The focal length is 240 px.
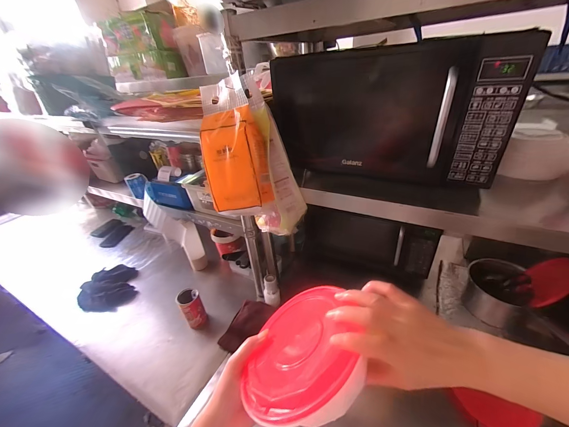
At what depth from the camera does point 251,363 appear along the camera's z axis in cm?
29.7

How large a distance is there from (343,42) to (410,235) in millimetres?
640

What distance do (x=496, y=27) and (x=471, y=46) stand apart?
11.8cm

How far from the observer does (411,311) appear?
0.253 metres

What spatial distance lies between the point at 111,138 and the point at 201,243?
22.05 inches

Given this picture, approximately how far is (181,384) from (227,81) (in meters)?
0.752

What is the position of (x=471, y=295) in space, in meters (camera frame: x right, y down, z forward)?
(0.556, 0.242, 0.727)

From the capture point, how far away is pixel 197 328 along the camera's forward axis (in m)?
0.764

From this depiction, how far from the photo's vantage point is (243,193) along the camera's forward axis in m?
0.535

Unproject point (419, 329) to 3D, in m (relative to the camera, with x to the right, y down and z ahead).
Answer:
(0.133, 0.115, 0.242)

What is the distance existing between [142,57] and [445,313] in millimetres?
1518

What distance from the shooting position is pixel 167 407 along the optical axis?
0.614 m

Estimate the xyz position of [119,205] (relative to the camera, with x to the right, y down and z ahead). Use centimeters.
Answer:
(-90.7, -4.4, 133.9)

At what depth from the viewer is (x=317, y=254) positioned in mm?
999

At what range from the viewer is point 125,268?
0.938 metres

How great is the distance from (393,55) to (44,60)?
1031 mm

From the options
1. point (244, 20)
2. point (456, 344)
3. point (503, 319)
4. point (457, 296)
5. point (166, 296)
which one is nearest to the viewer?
point (456, 344)

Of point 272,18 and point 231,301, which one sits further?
point 231,301

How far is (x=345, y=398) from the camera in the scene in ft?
0.816

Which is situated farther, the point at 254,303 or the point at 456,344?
the point at 254,303

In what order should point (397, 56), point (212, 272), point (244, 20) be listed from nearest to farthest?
point (244, 20)
point (397, 56)
point (212, 272)

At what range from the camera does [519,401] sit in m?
0.234

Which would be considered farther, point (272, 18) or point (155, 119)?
point (155, 119)
